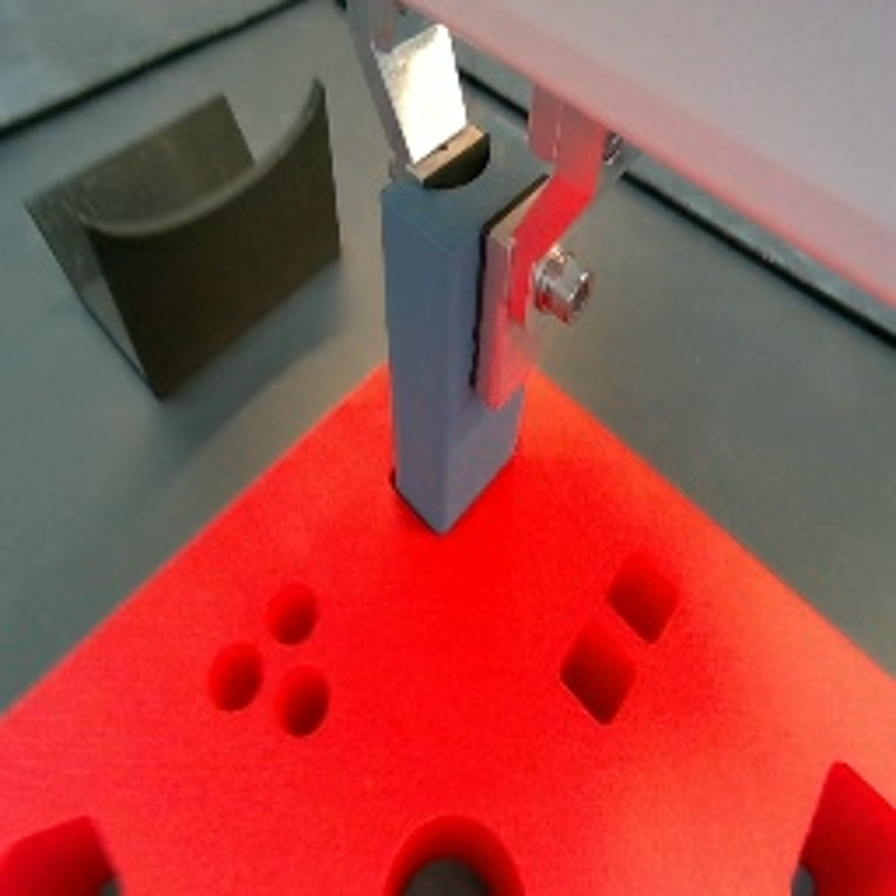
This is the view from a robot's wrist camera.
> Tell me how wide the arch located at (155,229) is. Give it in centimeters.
14.1cm
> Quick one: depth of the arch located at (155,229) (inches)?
9.0in
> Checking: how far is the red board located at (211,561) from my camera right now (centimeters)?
17.0cm
